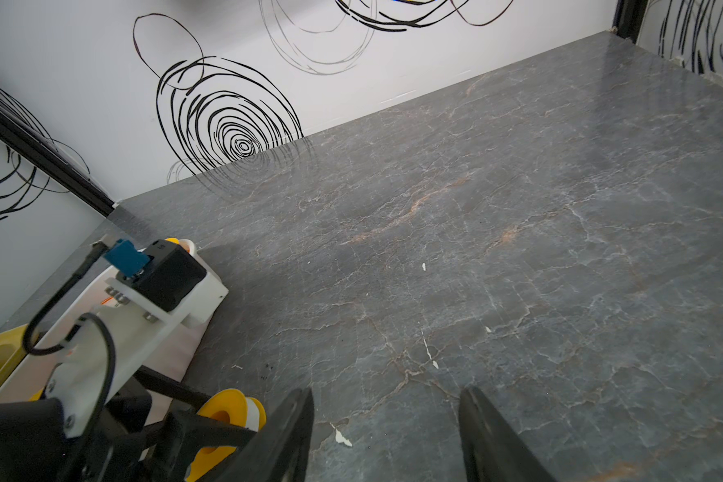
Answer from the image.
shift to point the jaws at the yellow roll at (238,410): left 11.5 cm / down 11.5 cm
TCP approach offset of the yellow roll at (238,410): 7.4 cm
